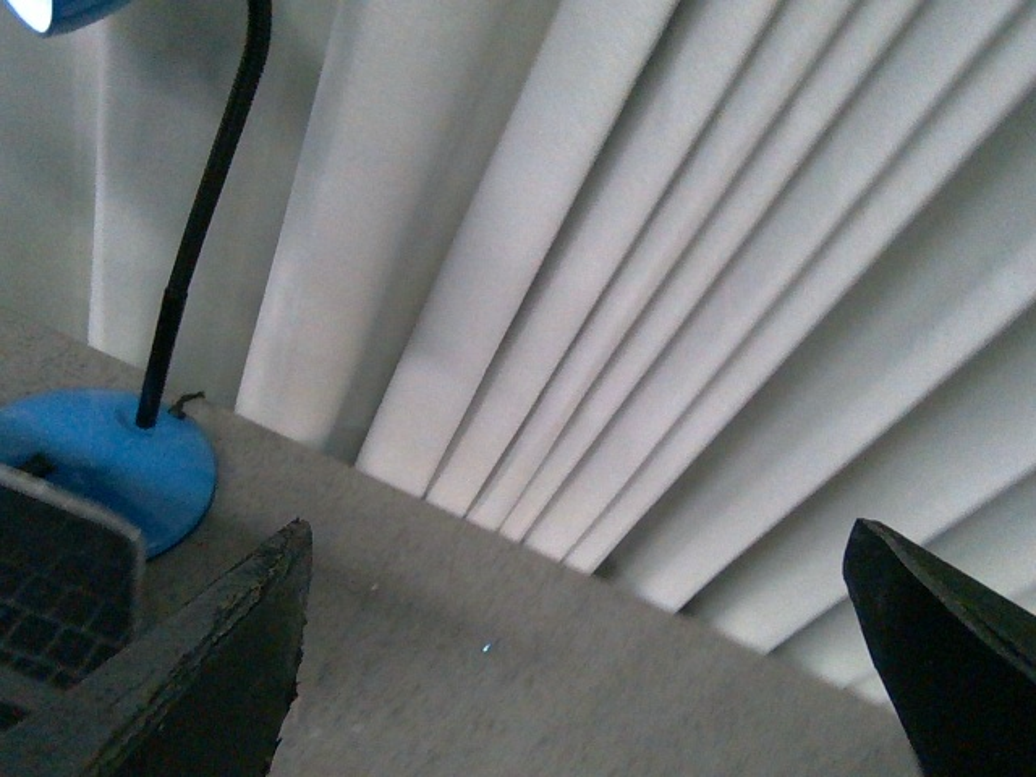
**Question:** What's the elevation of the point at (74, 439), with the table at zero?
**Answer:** Roughly 24 millimetres

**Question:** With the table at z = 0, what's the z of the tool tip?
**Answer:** Roughly 307 millimetres

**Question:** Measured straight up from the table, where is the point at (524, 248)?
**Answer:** Roughly 234 millimetres

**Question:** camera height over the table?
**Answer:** Roughly 376 millimetres

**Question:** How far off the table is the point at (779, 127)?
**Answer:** Roughly 348 millimetres

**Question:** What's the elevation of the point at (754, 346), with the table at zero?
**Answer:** Roughly 245 millimetres

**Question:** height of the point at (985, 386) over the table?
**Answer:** Roughly 281 millimetres

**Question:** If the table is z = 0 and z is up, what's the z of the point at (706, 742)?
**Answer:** Roughly 0 millimetres

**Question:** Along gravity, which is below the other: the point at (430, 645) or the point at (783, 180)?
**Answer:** The point at (430, 645)

